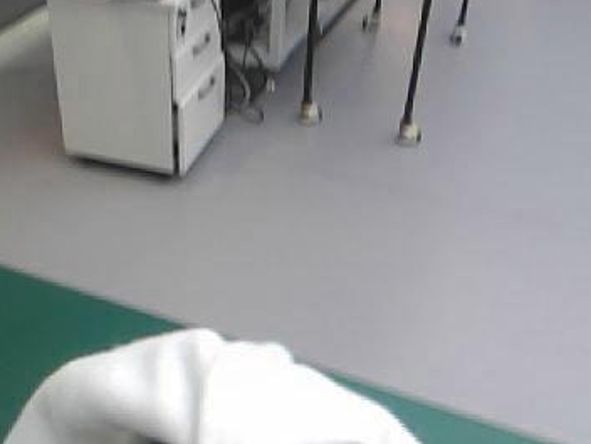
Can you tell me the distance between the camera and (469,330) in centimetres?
198.1

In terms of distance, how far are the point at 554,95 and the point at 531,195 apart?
70.8 cm

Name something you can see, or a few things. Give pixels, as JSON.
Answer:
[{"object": "thin black-legged metal stand", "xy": [423, 37]}]

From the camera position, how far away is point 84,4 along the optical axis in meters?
2.219

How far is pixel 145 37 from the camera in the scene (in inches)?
88.00

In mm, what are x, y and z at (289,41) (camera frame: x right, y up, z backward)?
(-25, 674, -3137)

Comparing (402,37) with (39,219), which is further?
(402,37)

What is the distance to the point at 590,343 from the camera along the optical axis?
77.69 inches

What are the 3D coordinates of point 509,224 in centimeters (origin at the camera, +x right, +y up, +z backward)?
(58.6, -0.9, -237.1)

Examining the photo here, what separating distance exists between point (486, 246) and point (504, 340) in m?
0.373

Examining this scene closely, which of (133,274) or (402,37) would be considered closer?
(133,274)

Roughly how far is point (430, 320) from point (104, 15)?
116.9 centimetres

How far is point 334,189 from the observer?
2.466 m

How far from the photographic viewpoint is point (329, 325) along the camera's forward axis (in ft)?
6.433

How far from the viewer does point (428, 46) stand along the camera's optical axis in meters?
3.379

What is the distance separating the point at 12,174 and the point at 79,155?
210mm

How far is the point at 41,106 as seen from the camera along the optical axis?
2.821 metres
